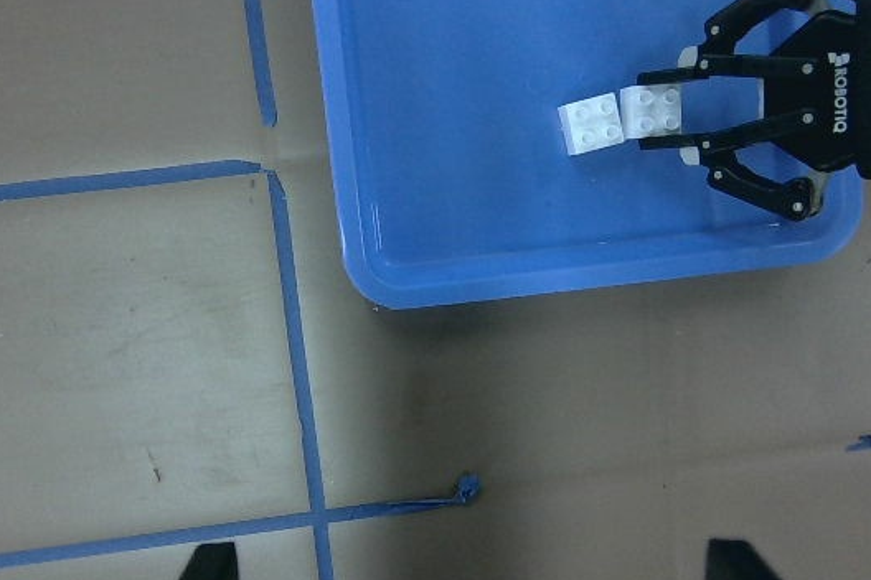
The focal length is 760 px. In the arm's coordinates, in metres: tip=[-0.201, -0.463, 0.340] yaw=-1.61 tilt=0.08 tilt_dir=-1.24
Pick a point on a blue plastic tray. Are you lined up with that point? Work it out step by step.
Blue plastic tray: at (484, 0)
Where the gripper would land: (398, 318)
Gap right in the image ~ 0.059 m
Gap up in the image ~ 0.204 m
Image right, in the arm's axes = (cos(yaw), sin(yaw)) = (cos(-1.61), sin(-1.61)) = (-0.039, -0.999)
Image up, in the arm's axes = (-sin(yaw), cos(yaw)) = (0.999, -0.039)
Move = gap right * image right + gap up * image up = 0.059 * (-0.039, -0.999) + 0.204 * (0.999, -0.039) = (0.201, -0.067) m
Target = tip + move = (-0.201, -0.463) + (0.201, -0.067) = (0.000, -0.530) m
Distance to move = sqrt(0.201**2 + (-0.067)**2) = 0.212 m
Lined up (within 0.02 m)? 0.212 >= 0.02, so no
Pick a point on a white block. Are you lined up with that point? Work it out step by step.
White block: at (589, 122)
Where the gripper would land: (398, 318)
Gap right in the image ~ 0.122 m
Gap up in the image ~ 0.125 m
Image right, in the arm's axes = (cos(yaw), sin(yaw)) = (cos(-1.61), sin(-1.61)) = (-0.039, -0.999)
Image up, in the arm's axes = (-sin(yaw), cos(yaw)) = (0.999, -0.039)
Move = gap right * image right + gap up * image up = 0.122 * (-0.039, -0.999) + 0.125 * (0.999, -0.039) = (0.120, -0.127) m
Target = tip + move = (-0.201, -0.463) + (0.120, -0.127) = (-0.081, -0.590) m
Distance to move = sqrt(0.120**2 + (-0.127)**2) = 0.175 m
Lined up (within 0.02 m)? 0.175 >= 0.02, so no
